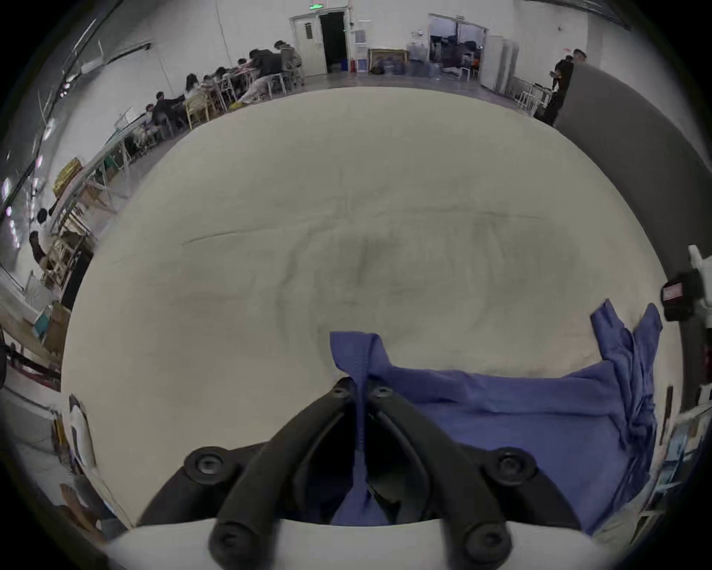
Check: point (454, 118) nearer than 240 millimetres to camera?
No.
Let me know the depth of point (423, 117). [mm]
420
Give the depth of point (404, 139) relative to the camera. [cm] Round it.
36
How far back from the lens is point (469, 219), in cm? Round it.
33
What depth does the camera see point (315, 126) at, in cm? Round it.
41
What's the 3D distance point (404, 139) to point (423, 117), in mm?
169
